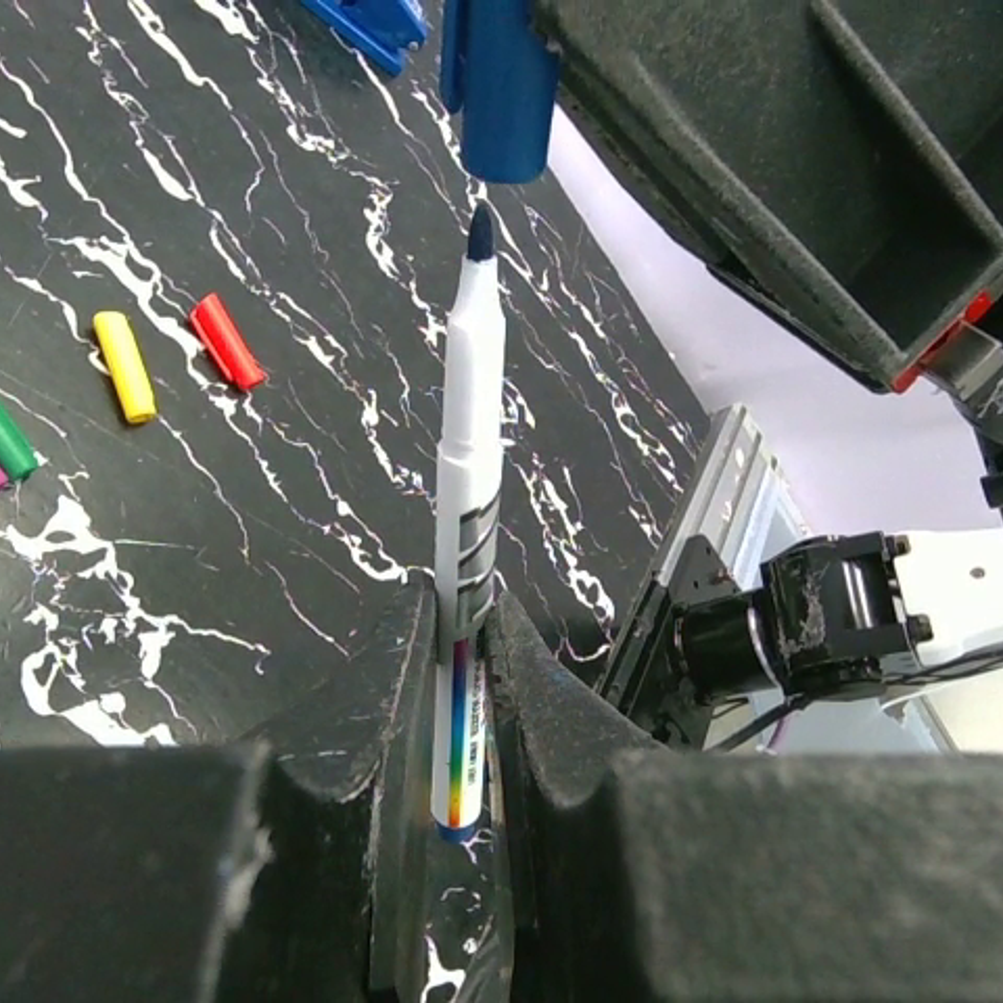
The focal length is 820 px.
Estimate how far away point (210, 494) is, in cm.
32.7
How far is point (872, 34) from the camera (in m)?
0.103
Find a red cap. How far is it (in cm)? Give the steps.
Position in the image: (214, 324)
Opposite edges: (199, 303), (251, 386)
Size in the image = √((251 - 199)² + (386 - 303)²) = 98 px
Real size ≈ 4.1 cm
Distance from the camera = focal length · real size / size in the image = 820 · 4.1 / 98 = 34.3 cm
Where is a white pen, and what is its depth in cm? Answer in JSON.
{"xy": [473, 370], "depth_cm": 11.6}
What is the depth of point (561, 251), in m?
0.604
